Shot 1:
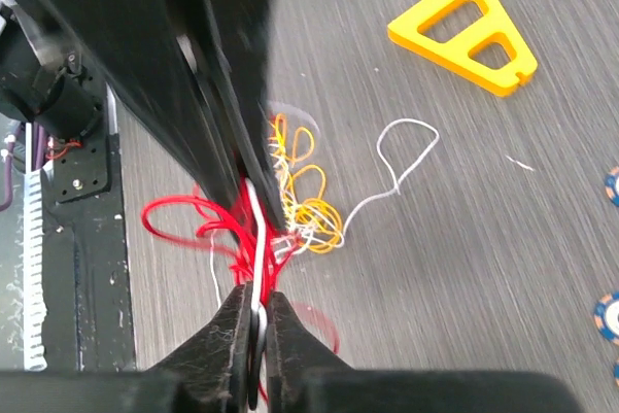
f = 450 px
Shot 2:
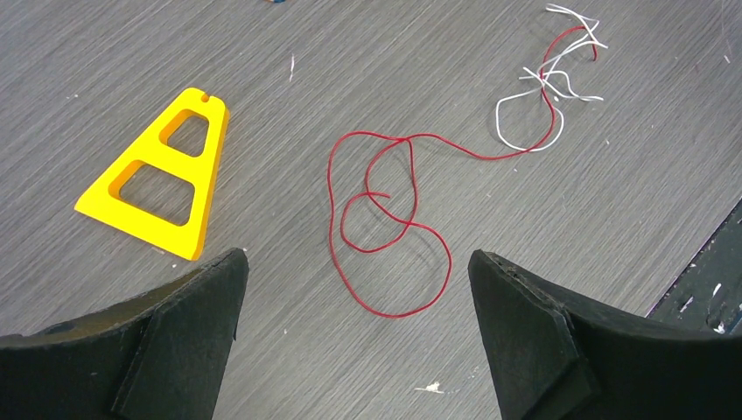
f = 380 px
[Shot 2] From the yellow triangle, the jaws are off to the right as seen in the photo.
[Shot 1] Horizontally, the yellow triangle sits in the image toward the right.
